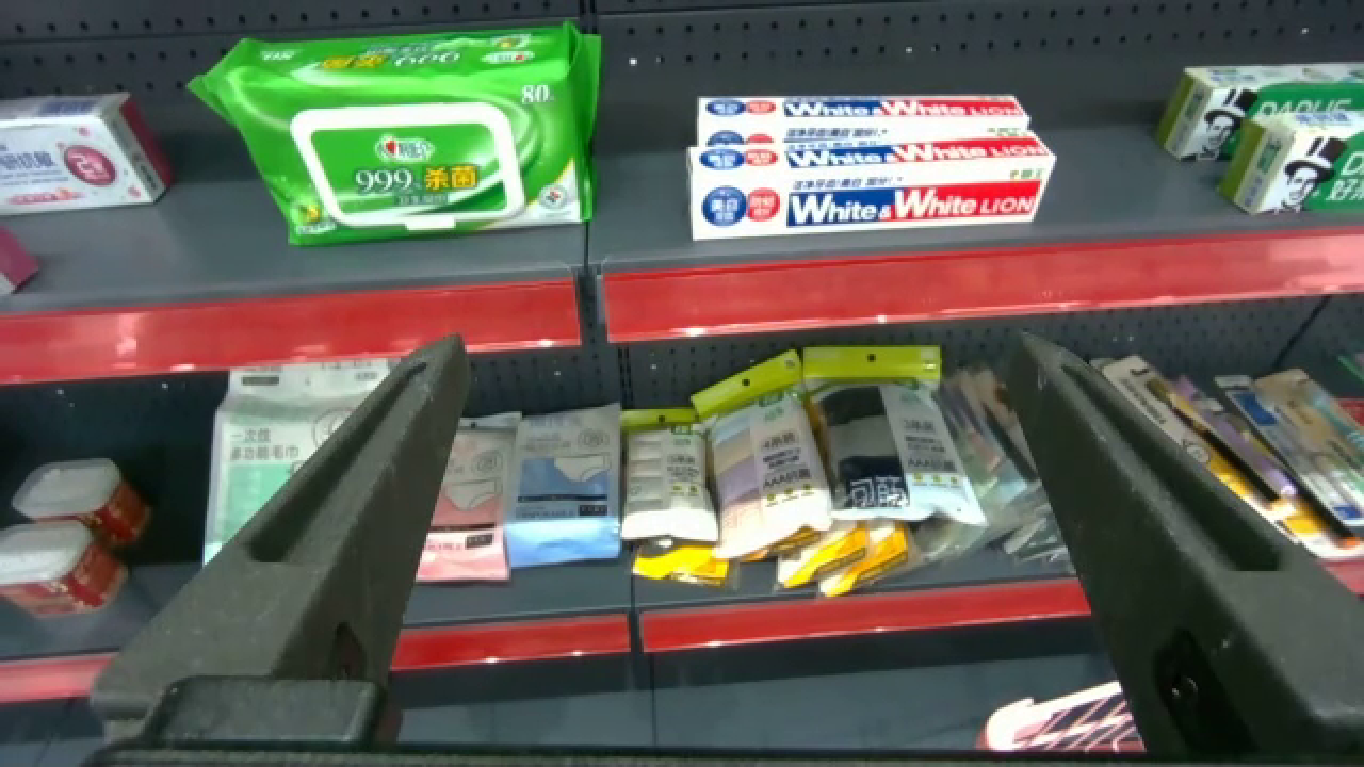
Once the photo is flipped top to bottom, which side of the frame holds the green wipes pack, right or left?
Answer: left
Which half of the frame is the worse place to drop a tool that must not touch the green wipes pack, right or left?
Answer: left
